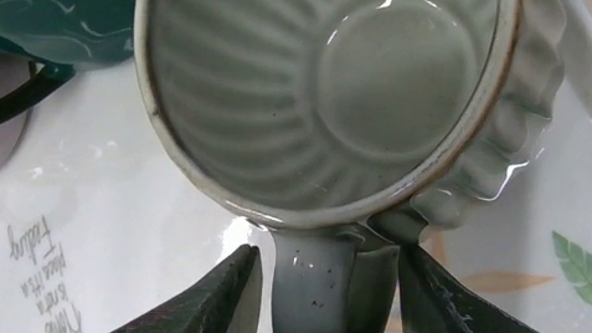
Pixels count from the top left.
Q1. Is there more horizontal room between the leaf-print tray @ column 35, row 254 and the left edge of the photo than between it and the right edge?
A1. no

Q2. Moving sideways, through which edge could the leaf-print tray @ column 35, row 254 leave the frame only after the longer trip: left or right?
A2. right

